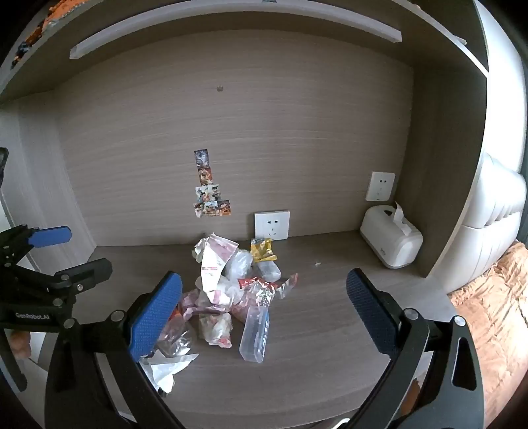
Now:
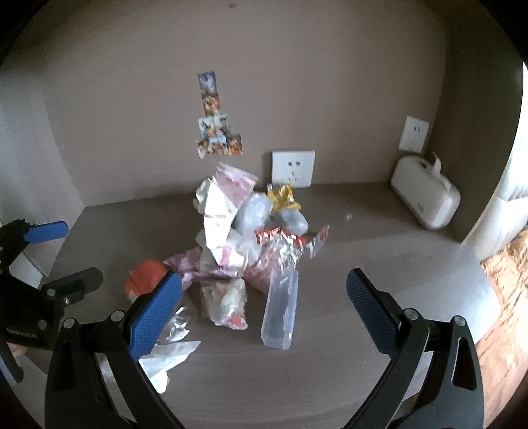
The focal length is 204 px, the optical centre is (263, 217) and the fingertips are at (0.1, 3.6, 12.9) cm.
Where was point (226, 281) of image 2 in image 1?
[217, 314]
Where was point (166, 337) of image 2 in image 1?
[173, 353]
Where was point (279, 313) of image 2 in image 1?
[252, 336]
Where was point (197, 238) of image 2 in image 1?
[196, 282]
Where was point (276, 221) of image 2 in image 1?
[255, 271]
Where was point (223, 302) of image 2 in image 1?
[215, 328]
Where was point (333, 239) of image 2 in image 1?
[301, 283]
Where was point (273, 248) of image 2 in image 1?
[251, 292]
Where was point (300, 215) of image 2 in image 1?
[275, 266]
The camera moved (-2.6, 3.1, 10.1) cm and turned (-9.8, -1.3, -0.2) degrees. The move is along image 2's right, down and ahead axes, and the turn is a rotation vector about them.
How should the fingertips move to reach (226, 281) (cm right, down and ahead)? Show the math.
Same point in image 1: (217, 314)
Lens distortion: too large to triangulate
Depth by eye ≈ 23.0 cm
Right of the camera ≈ -4.3 cm
Down from the camera ≈ 7.7 cm
From the fingertips = (right, down, depth) − fingertips = (-4.3, 7.7, 23.0) − (0.1, 3.6, 12.9) = (-4.4, 4.1, 10.1) cm
Would the fingertips close on that exact spot? no
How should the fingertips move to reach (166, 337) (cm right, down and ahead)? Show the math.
Same point in image 1: (173, 353)
Lens distortion: too large to triangulate
Depth by eye ≈ 19.9 cm
Right of the camera ≈ -12.0 cm
Down from the camera ≈ 15.0 cm
From the fingertips = (right, down, depth) − fingertips = (-12.0, 15.0, 19.9) − (0.1, 3.6, 12.9) = (-12.1, 11.4, 7.0) cm
Would the fingertips close on that exact spot? no
